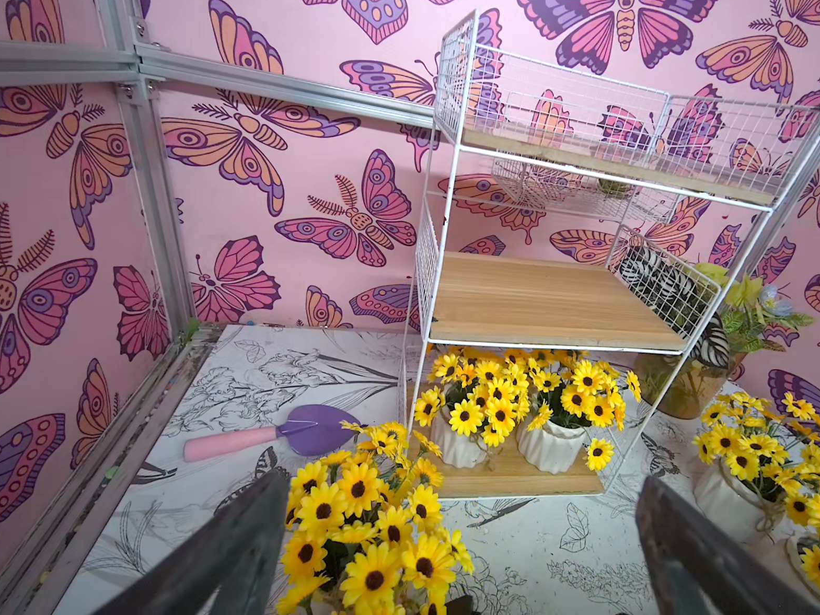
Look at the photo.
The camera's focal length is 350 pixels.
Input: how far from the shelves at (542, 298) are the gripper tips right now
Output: Roughly 34.7 centimetres
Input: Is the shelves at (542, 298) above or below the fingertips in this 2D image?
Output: Above
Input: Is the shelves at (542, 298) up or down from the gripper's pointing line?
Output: Down
